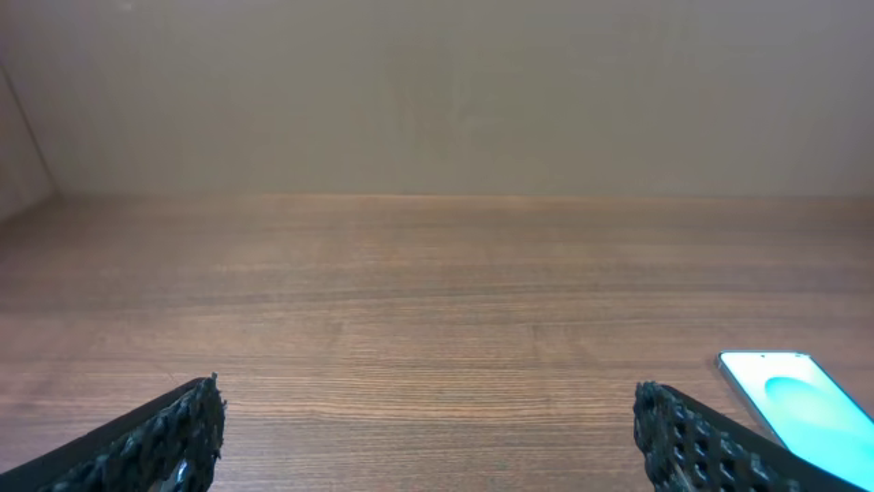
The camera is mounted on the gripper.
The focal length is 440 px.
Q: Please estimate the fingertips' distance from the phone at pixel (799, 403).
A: approx 333mm
